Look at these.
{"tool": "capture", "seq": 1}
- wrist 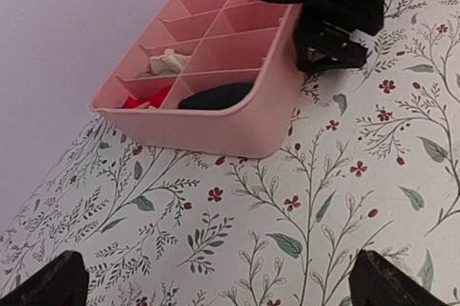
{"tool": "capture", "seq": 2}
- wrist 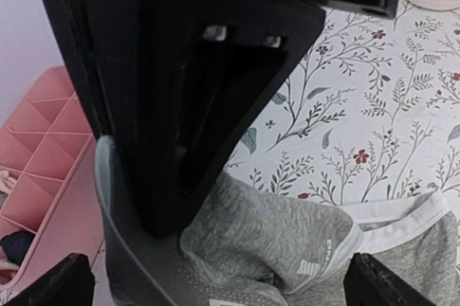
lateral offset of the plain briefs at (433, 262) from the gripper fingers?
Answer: Right 14.2cm.
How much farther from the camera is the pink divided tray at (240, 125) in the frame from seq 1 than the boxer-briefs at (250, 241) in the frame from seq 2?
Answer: 14.9cm.
